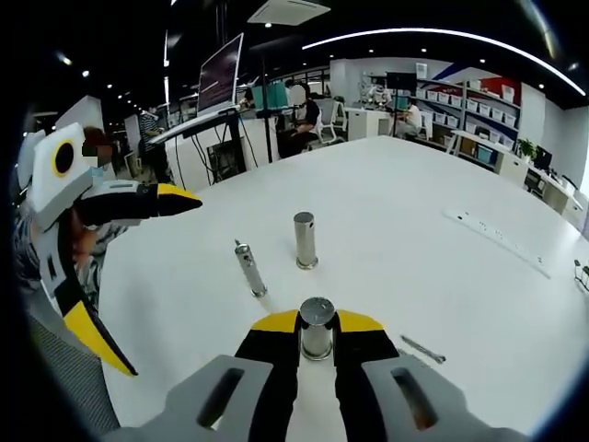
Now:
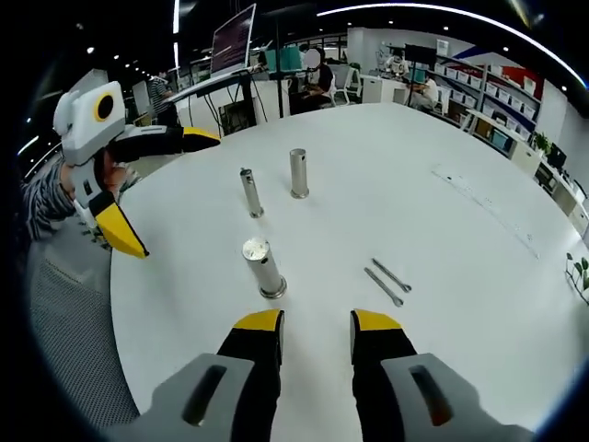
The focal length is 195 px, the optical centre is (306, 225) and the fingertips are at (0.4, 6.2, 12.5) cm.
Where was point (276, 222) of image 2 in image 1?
[284, 302]
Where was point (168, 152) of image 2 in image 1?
[143, 215]
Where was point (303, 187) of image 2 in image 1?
[311, 256]
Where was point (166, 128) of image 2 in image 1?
[137, 185]
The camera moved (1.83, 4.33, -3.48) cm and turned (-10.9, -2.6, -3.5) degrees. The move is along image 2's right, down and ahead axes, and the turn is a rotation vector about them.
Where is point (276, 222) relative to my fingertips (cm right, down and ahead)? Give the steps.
Same point in image 1: (284, 302)
Lens distortion: too large to triangulate
Estimated depth ≈ 23.2 cm
Right of the camera = (x − centre x) × depth / focal length = (276 − 306) × 23.2 / 195 = -3.6 cm
Down from the camera = (y − centre y) × depth / focal length = (222 − 225) × 23.2 / 195 = -0.4 cm
From the fingertips = (right, down, depth) − fingertips = (-3.6, -0.4, 23.2) − (0.4, 6.2, 12.5) = (-4.0, -6.6, 10.7) cm
Between the fingers? no
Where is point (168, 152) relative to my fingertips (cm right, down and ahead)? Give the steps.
Same point in image 1: (143, 215)
Lens distortion: too large to triangulate
Estimated depth ≈ 16.3 cm
Right of the camera ≈ -15.1 cm
Down from the camera ≈ -8.0 cm
From the fingertips = (right, down, depth) − fingertips = (-15.1, -8.0, 16.3) − (0.4, 6.2, 12.5) = (-15.5, -14.2, 3.8) cm
Between the fingers? no
